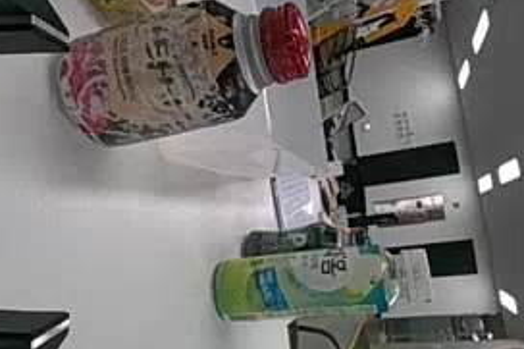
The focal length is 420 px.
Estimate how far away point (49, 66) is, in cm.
23.0
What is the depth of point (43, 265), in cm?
20.4
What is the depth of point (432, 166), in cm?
610.9
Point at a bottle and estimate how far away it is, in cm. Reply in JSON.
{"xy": [164, 76], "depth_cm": 20.4}
